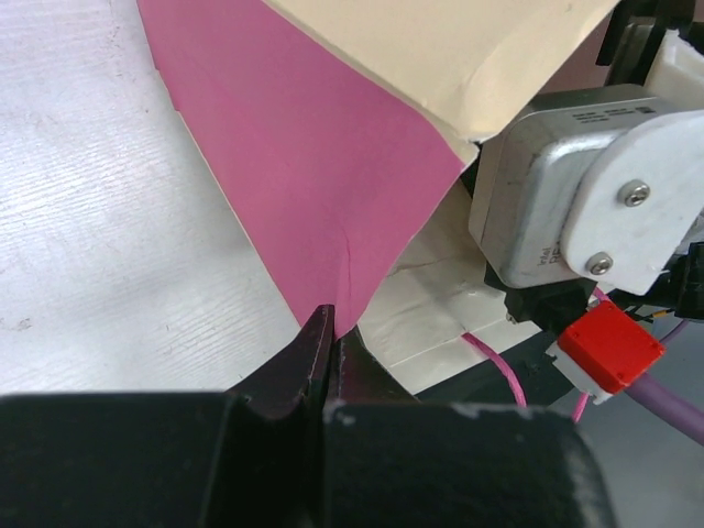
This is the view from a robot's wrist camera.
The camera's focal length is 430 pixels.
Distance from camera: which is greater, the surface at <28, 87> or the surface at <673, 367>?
The surface at <673, 367> is the more distant one.
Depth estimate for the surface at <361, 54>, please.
3.4 in.
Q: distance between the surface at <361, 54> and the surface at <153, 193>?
~9.8 in
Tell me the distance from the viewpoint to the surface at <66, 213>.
Around 10.7 in.
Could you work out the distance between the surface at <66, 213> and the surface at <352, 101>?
roughly 10.1 in
